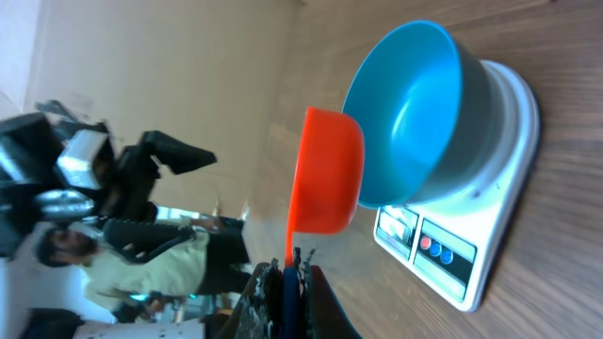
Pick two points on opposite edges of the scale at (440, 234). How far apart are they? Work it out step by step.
Real span ≈ 19.2 cm
Edge pixels: (416, 275), (536, 102)
Span in the image = √((536 − 416)² + (275 − 102)²) = 211 px
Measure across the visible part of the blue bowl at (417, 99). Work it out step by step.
Real span ≈ 15.5 cm
Edge pixels: (402, 26), (434, 197)
Span in the image = √((434 − 402)² + (197 − 26)²) = 174 px
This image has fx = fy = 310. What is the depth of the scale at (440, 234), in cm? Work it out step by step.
Depth = focal length × real span / span in the image = 310 × 19.2 / 211 = 28.2 cm
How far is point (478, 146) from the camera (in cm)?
22.6
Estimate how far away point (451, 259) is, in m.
0.278
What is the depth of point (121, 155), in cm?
33.8
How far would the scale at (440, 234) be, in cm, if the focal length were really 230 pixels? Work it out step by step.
Depth = focal length × real span / span in the image = 230 × 19.2 / 211 = 20.9 cm
